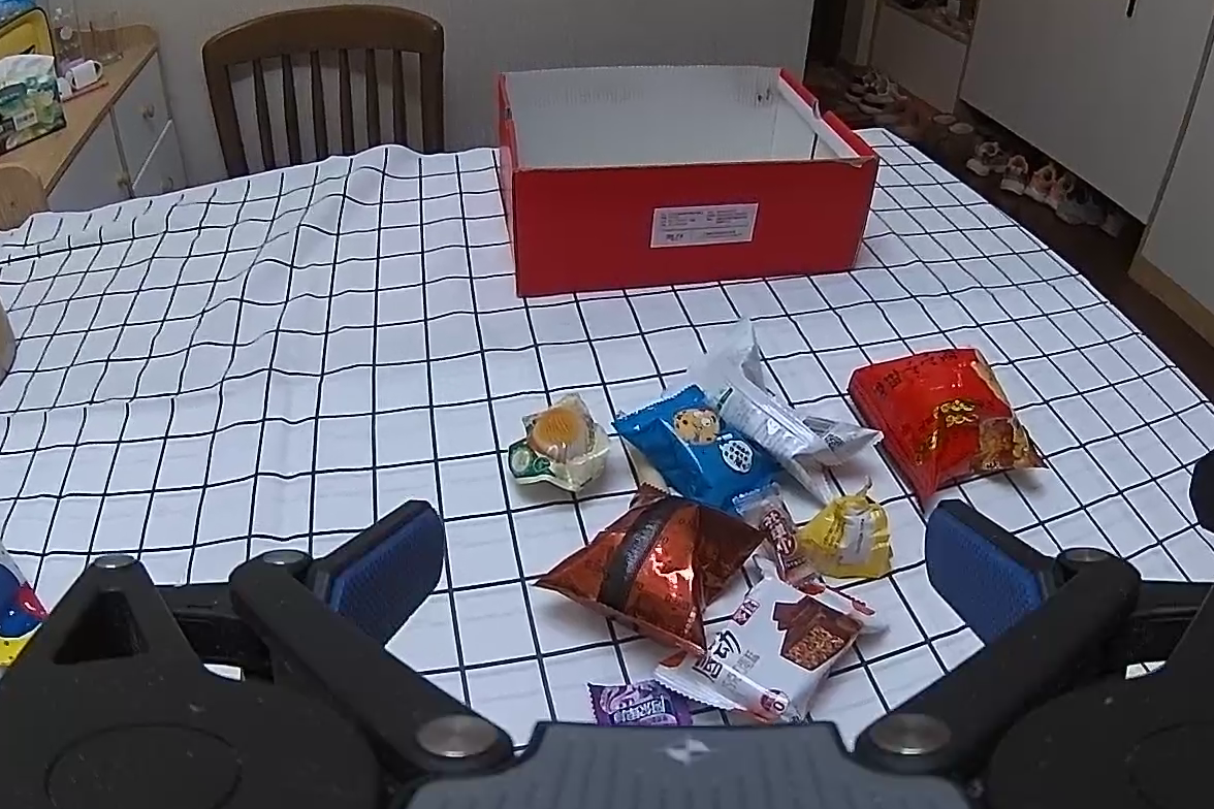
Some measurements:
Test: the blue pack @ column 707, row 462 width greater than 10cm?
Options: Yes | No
No
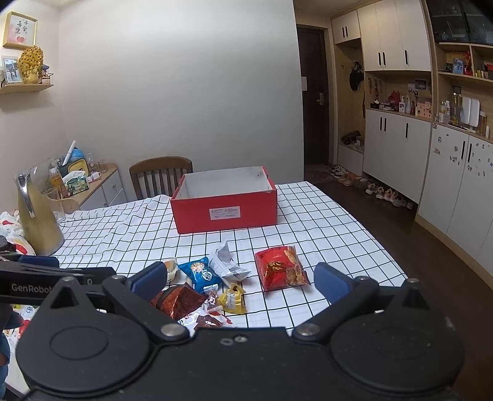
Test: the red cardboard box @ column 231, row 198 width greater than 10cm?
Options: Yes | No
Yes
